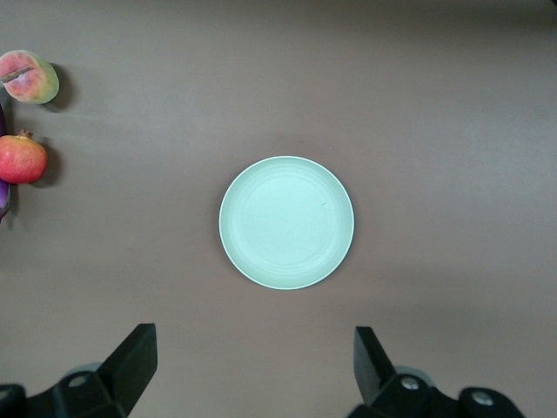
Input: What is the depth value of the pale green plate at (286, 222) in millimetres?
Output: 584
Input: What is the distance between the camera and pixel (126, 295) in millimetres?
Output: 615
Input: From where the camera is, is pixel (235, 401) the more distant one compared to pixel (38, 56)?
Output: yes
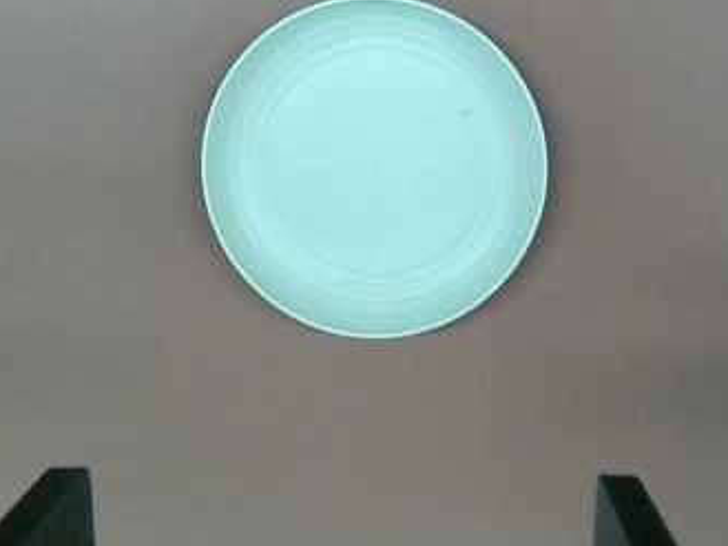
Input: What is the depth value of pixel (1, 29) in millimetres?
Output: 587
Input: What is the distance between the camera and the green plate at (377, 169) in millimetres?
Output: 574
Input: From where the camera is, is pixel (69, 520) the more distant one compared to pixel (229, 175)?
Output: no
